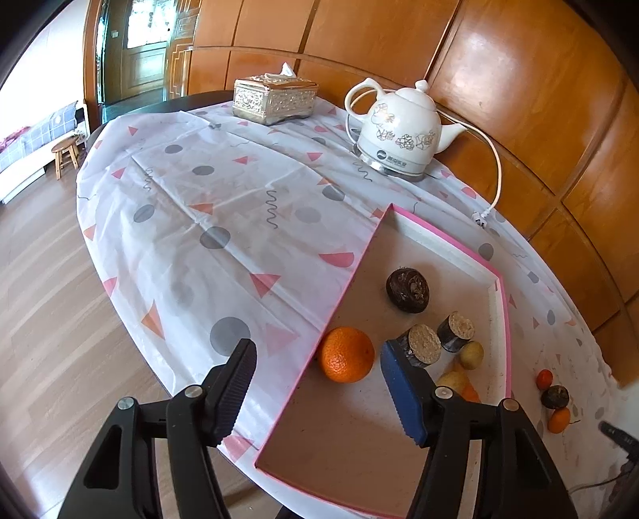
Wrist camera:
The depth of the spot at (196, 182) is 26.4 centimetres.
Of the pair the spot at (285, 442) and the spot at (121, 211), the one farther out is the spot at (121, 211).
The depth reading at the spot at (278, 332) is 17.7 centimetres.
